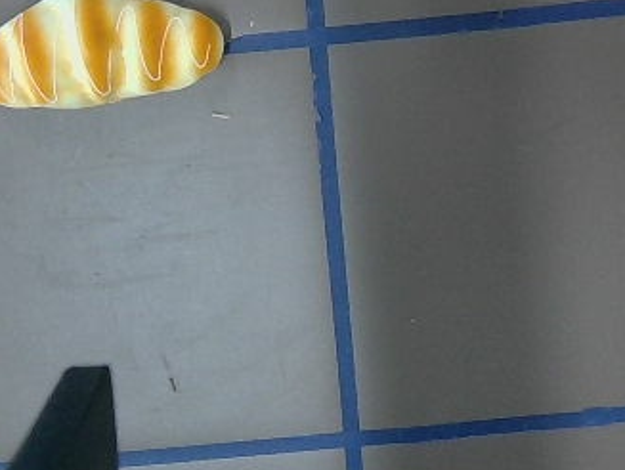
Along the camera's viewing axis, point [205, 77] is four hundred ninety-one millimetres out.
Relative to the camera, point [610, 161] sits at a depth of five hundred two millimetres.
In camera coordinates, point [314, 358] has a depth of five hundred thirty-six millimetres.
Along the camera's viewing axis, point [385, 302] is five hundred twenty-six millimetres out.
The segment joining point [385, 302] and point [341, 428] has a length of eighty-three millimetres.
